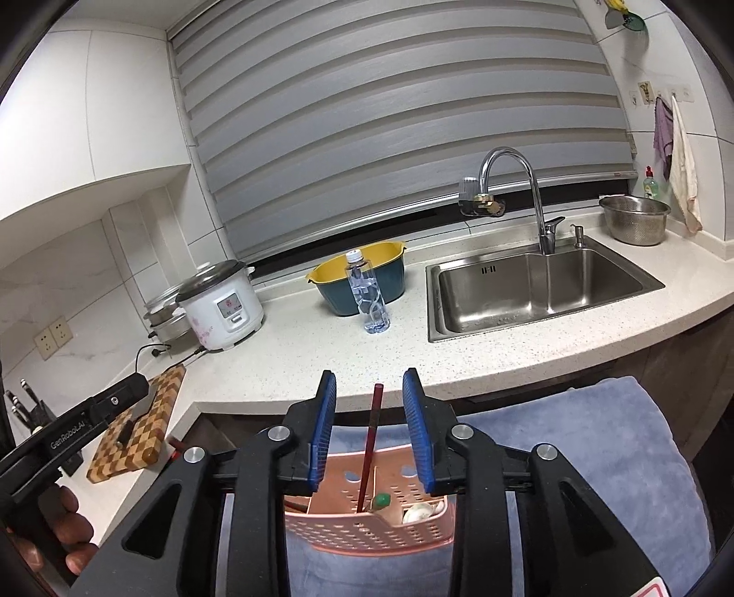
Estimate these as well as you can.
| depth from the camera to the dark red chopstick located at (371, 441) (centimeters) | 22.5 |
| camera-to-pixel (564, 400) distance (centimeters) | 33.9 |
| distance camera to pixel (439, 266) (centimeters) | 87.0 |
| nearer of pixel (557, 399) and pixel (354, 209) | pixel (557, 399) |
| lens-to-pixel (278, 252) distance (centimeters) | 105.6 |
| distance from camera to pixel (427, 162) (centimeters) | 82.7 |
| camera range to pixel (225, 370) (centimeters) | 68.3 |
